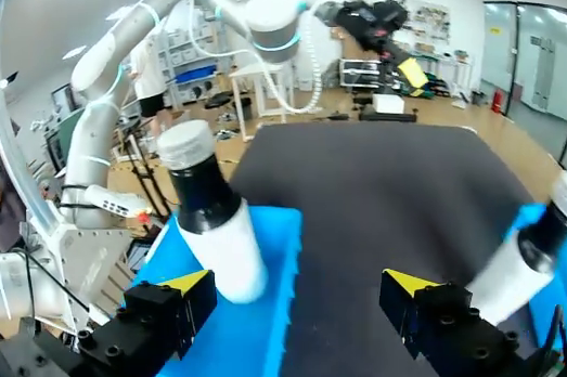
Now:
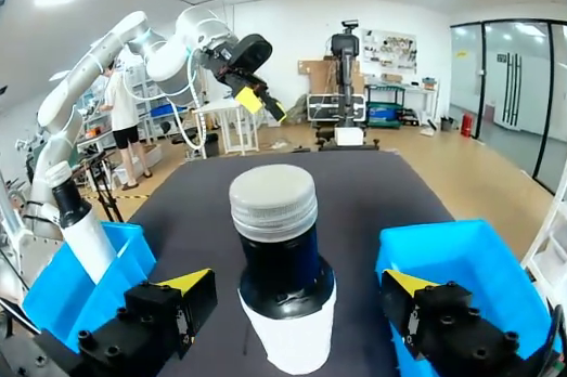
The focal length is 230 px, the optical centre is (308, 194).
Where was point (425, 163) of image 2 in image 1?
hidden
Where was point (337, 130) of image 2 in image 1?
[376, 97]
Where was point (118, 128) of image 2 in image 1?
[146, 96]
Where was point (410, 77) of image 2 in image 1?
[442, 48]
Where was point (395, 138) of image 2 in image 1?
[428, 108]
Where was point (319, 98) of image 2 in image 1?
[355, 63]
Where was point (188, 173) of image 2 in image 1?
[277, 140]
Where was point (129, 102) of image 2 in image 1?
[157, 68]
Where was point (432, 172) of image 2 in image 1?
hidden
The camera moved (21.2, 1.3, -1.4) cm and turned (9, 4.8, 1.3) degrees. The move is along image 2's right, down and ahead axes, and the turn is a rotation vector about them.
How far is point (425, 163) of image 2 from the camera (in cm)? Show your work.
Match in image 1: hidden, so can't triangulate
Depth by eye: about 243.4 cm
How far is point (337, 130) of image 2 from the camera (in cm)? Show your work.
Match in image 1: (376, 97)
Lens distortion: too large to triangulate
Depth by eye: about 244.7 cm
